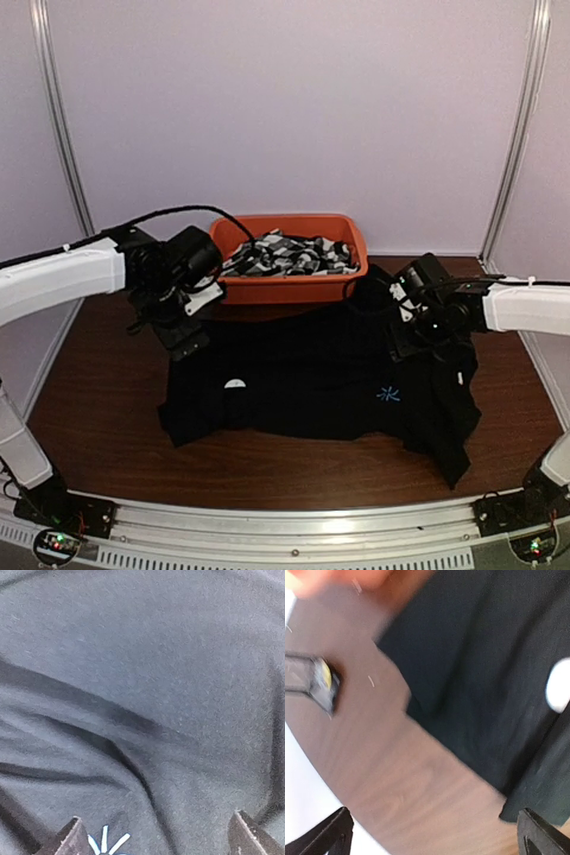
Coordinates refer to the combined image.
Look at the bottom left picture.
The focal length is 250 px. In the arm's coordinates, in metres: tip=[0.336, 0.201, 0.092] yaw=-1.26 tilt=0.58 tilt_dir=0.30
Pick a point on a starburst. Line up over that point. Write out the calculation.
Starburst: at (106, 853)
Spot straight below the gripper: (157, 788)
Error right in the picture ≈ -0.040 m
Error up in the picture ≈ -0.055 m
Picture right, in the arm's axes = (cos(yaw), sin(yaw)) = (cos(-1.26), sin(-1.26)) = (0.306, -0.952)
Picture up, in the arm's axes = (-sin(yaw), cos(yaw)) = (0.952, 0.306)
Move = error right × picture right + error up × picture up = -0.040 × (0.306, -0.952) + (-0.055) × (0.952, 0.306) = (-0.065, 0.021) m
Target = tip + move = (0.336, 0.201) + (-0.065, 0.021) = (0.271, 0.222) m
Distance to move = √((-0.065)² + 0.021²) = 0.068 m
Lined up already (within 0.02 m)? 0.068 ≥ 0.02, so no
